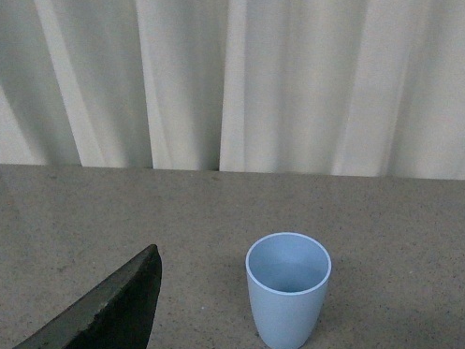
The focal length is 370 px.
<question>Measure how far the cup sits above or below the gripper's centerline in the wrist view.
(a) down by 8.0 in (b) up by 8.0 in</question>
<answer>a</answer>
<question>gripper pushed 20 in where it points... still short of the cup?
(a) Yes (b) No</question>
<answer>b</answer>
